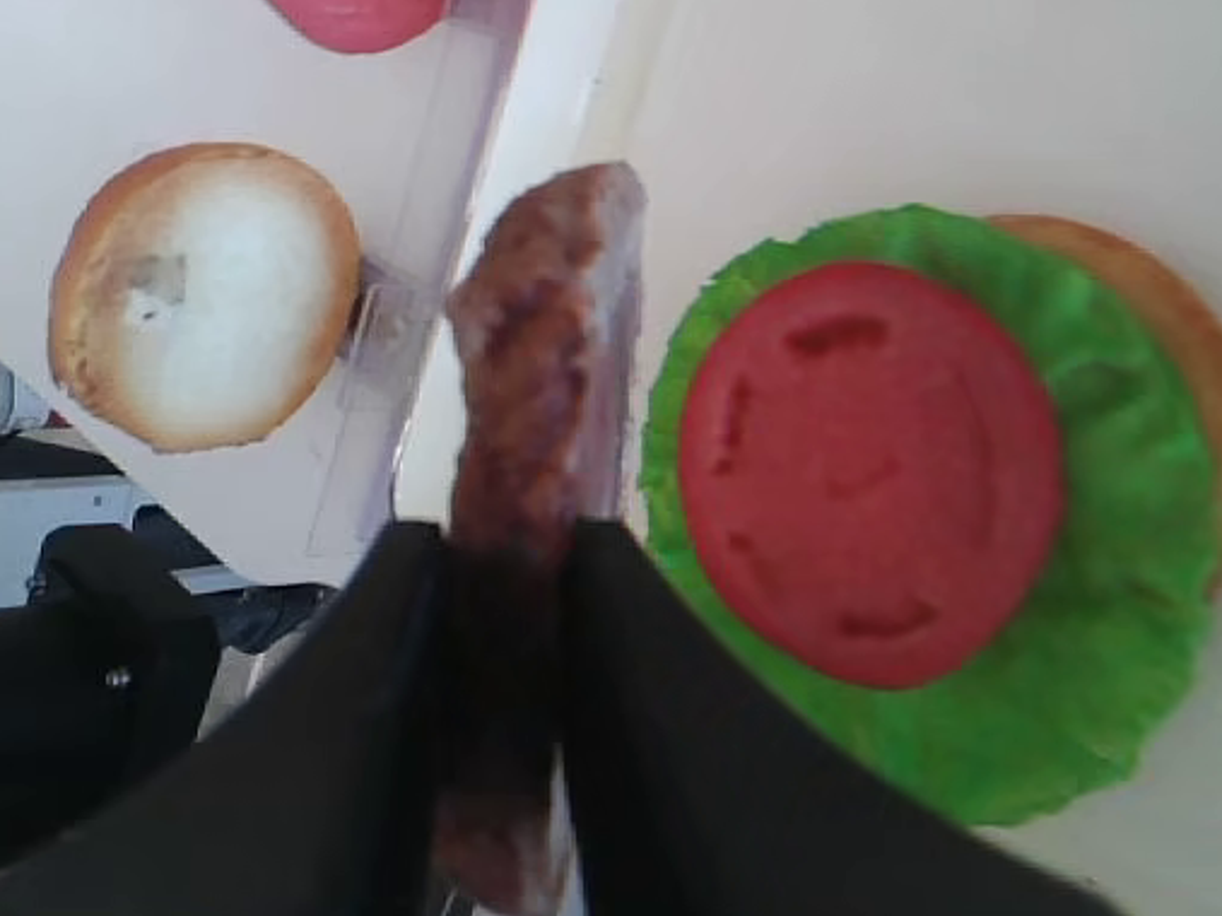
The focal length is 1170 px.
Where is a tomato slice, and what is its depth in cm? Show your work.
Location: (871, 468)
Endpoints: (702, 367), (1037, 573)
Size in the image = √((1037 - 702)² + (573 - 367)²) = 393 px
True size ≈ 8.1 cm
Distance from the camera = focal length · true size / size in the image = 1170 · 8.1 / 393 = 24.1 cm
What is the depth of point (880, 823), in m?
0.067
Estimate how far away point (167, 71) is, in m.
0.480
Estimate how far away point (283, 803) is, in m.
0.069
